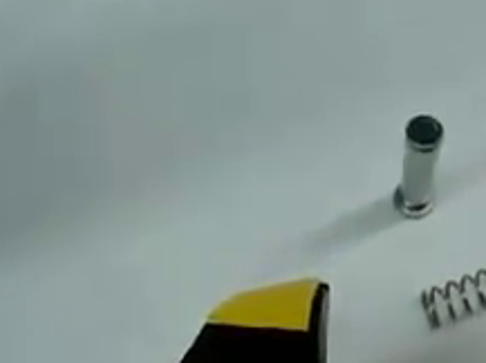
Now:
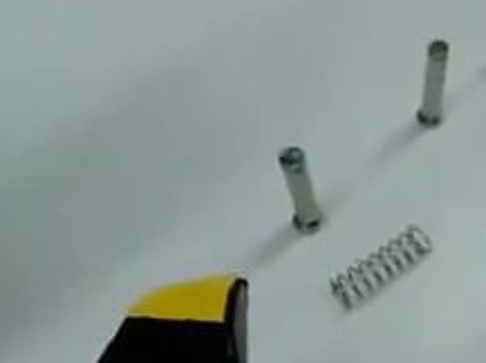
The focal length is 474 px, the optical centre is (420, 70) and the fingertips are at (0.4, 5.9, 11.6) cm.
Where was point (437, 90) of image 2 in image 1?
out of view
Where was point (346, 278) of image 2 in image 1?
[441, 293]
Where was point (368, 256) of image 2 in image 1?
[477, 272]
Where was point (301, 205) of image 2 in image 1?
[411, 181]
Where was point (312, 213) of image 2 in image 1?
[422, 196]
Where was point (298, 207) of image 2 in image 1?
[407, 182]
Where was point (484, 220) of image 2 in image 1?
out of view
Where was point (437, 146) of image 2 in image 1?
out of view
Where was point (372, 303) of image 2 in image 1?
[465, 327]
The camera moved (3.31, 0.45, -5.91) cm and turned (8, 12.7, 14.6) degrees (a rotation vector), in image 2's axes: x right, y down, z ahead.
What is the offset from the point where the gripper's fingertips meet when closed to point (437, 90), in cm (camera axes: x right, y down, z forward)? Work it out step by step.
Match in image 1: out of view, so can't triangulate
Estimated depth ≈ 26.9 cm
Right of the camera = (x - centre x) × depth / focal length = (437 - 420) × 26.9 / 474 = 1.0 cm
Down from the camera = (y - centre y) × depth / focal length = (90 - 70) × 26.9 / 474 = 1.1 cm
From the fingertips = (right, down, depth) - fingertips = (1.0, 1.1, 26.9) - (0.4, 5.9, 11.6) = (0.6, -4.8, 15.3) cm
Between the fingers? no
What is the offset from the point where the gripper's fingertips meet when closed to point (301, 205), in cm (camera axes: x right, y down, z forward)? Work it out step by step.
Match in image 1: (411, 181)
Lens distortion: small
Corrected for the turn = (411, 181) rotated by (-8, -12.7, -14.6) degrees = (341, 269)
Disparity in y = 269 - 205 = 64 px
Pixels from centre = 269 - 70 = 199 px
Depth = (focal length × move down - pixels from centre × move ahead) / disparity = (474 × 0.45 - 199 × (-5.91)) / 64 = (213.3 - (-1176.09)) / 64 = 1389.39 / 64 = 21.7 cm
Right of the camera ≈ -5.7 cm
Down from the camera ≈ 6.5 cm
From the fingertips = (right, down, depth) - fingertips = (-5.7, 6.5, 21.7) - (0.4, 5.9, 11.6) = (-6.1, 0.6, 10.1) cm
Between the fingers? no
